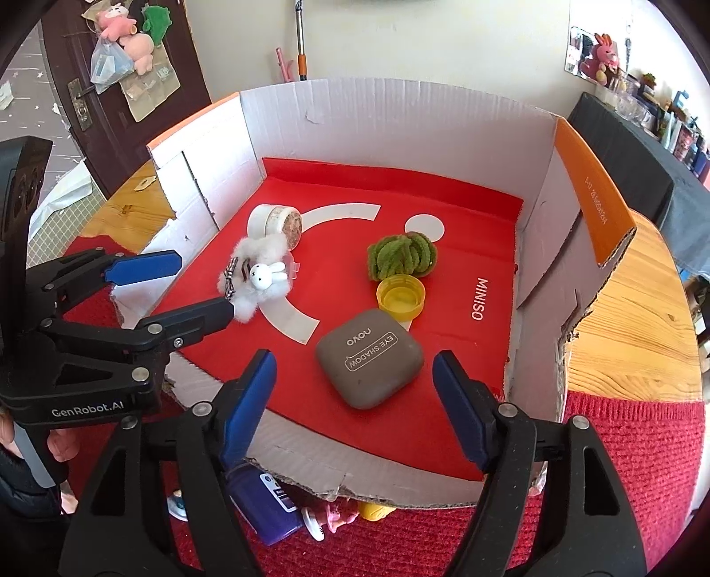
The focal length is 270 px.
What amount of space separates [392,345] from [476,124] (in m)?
0.166

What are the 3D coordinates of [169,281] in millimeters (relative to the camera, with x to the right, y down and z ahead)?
(-162, -2, 203)

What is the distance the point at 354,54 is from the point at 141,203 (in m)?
1.028

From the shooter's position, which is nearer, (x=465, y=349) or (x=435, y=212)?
(x=465, y=349)

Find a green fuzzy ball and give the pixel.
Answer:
(402,258)

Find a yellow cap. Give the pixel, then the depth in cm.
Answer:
[400, 298], 17.2 cm

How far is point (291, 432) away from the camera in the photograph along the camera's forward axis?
120 mm

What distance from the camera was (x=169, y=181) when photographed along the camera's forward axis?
17.6 cm

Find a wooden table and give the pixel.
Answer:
(634, 319)

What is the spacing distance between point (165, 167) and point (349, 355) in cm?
19.7

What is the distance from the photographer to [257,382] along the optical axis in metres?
0.089

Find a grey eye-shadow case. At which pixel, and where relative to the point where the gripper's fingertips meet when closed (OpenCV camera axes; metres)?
(368,357), offset (0.007, 0.001, 0.006)

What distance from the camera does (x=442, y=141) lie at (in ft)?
0.608

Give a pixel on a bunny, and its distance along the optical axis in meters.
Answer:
(259, 275), 0.157 meters

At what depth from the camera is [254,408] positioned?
0.083 meters

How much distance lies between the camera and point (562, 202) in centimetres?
12.3

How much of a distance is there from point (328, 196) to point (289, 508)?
9.65 inches

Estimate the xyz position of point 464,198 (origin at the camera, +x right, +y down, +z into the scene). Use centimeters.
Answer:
(9.5, -7.2, 21.3)

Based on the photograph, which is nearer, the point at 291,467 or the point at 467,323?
the point at 291,467

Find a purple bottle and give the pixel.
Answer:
[265, 505]

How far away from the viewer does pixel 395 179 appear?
22.9cm

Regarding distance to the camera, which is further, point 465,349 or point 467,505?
point 465,349

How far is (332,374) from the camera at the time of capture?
136 mm
